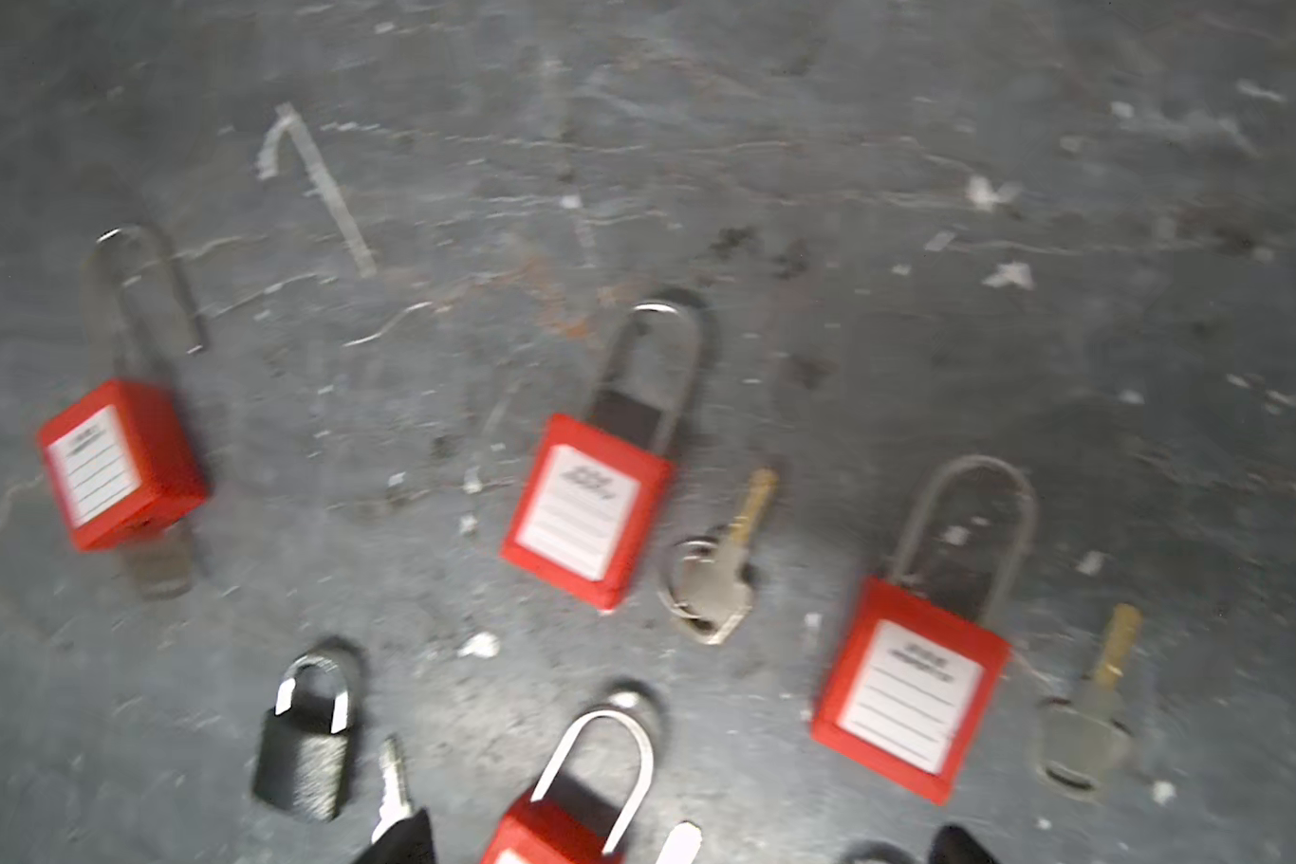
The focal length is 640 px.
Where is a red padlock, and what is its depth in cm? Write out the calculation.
Position in the image: (917, 670)
Edge pixels: (865, 588), (1009, 649)
Span in pixels = √((1009 − 865)² + (649 − 588)²) = 156 px
Real span ≈ 4.0 cm
Depth = focal length × real span / span in pixels = 640 × 4.0 / 156 = 16.4 cm
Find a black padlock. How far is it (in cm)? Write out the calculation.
Position in the image: (304, 758)
Edge pixels: (264, 724), (350, 740)
Span in pixels = √((350 − 264)² + (740 − 724)²) = 87 px
Real span ≈ 3.0 cm
Depth = focal length × real span / span in pixels = 640 × 3.0 / 87 = 22.1 cm
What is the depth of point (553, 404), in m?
0.213
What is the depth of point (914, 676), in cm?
17.2
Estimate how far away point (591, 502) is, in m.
0.189
